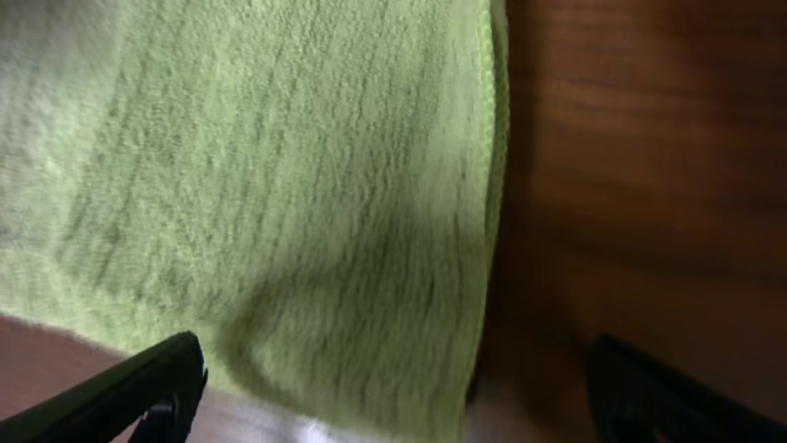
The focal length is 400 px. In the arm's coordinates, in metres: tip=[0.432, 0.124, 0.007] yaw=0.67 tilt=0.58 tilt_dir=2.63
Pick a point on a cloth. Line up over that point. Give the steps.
Cloth: at (252, 143)
Going straight down, the gripper lands at: (402, 353)
Error right in the image ~ -0.046 m
Error up in the image ~ 0.061 m
Image right, in the arm's axes = (cos(yaw), sin(yaw)) = (cos(0.67), sin(0.67)) = (0.784, 0.621)
Image up, in the arm's axes = (-sin(yaw), cos(yaw)) = (-0.621, 0.784)
Move = error right * image right + error up * image up = -0.046 * (0.784, 0.621) + 0.061 * (-0.621, 0.784) = (-0.074, 0.019) m
Target = tip + move = (0.432, 0.124) + (-0.074, 0.019) = (0.358, 0.143) m
Length of the move = sqrt((-0.074)**2 + 0.019**2) = 0.076 m
Already lined up (within 0.02 m)? 0.076 >= 0.02, so no
